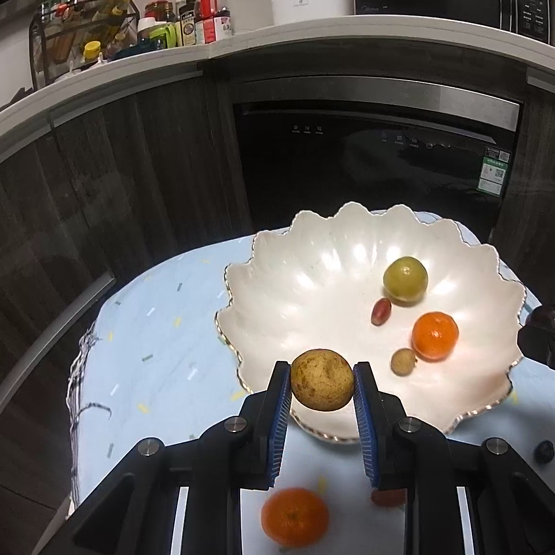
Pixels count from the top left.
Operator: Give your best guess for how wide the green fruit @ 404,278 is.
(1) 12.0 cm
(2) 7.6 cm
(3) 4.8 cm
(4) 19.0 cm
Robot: (3) 4.8 cm
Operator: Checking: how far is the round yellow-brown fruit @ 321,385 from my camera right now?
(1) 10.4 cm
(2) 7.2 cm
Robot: (1) 10.4 cm
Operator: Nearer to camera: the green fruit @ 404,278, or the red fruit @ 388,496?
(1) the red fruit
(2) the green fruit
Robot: (1) the red fruit
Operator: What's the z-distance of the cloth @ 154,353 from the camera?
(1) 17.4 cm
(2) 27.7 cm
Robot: (2) 27.7 cm
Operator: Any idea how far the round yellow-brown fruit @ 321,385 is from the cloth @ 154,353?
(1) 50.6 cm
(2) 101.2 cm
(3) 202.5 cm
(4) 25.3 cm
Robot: (4) 25.3 cm
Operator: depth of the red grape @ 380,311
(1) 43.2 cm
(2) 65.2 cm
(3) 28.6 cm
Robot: (3) 28.6 cm
